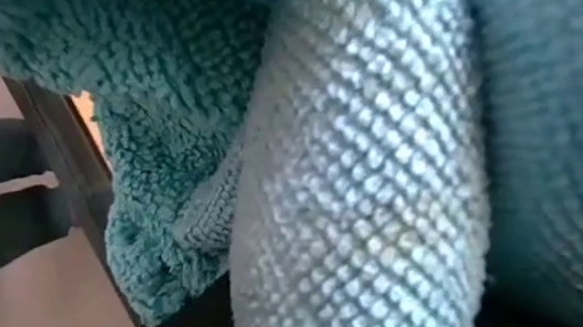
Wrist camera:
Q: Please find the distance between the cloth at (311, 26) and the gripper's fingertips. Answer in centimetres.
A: It's 6.8 cm.
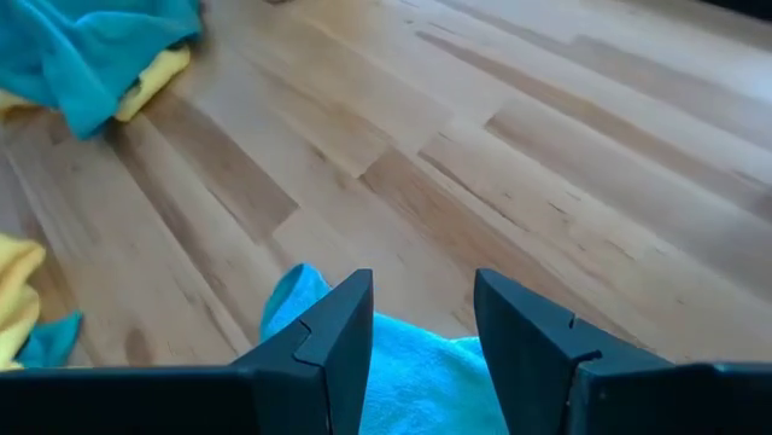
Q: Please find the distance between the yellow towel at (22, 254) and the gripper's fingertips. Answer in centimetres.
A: It's 36.4 cm.
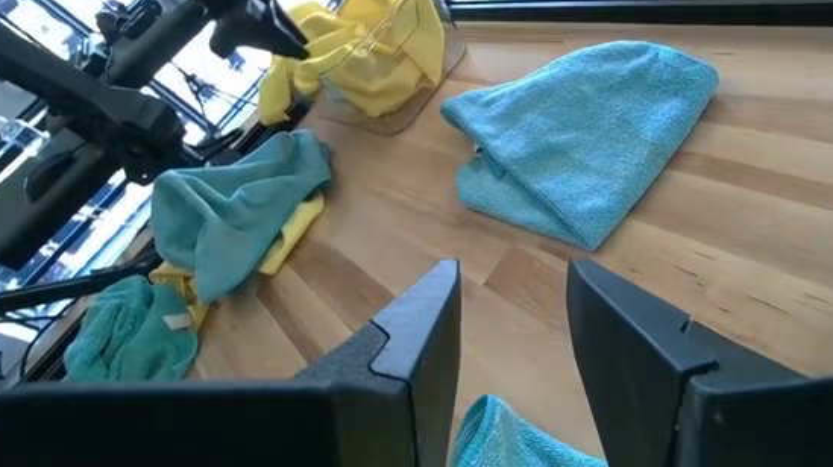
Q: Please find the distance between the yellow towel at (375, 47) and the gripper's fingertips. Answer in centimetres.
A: It's 43.4 cm.
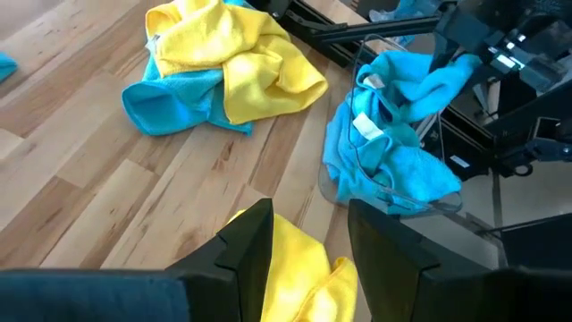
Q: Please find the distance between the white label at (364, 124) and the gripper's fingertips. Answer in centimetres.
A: It's 28.1 cm.
